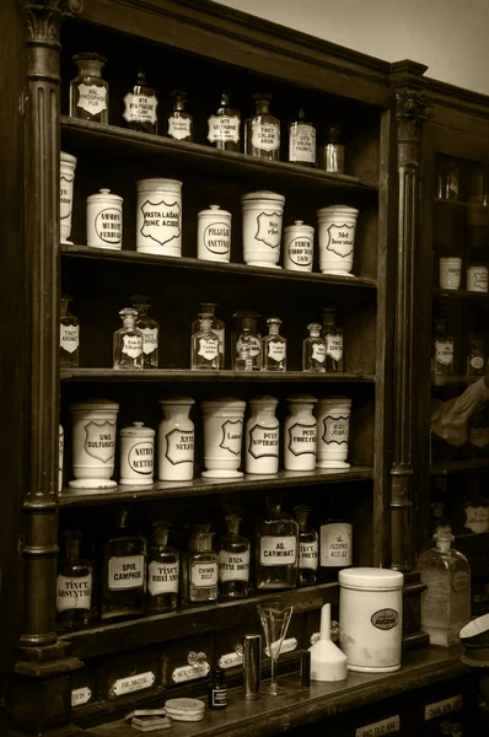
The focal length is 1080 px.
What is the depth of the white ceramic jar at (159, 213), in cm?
254.9
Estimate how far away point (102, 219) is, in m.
2.459
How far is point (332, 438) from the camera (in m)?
3.010
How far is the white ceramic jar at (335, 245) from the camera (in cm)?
295.5
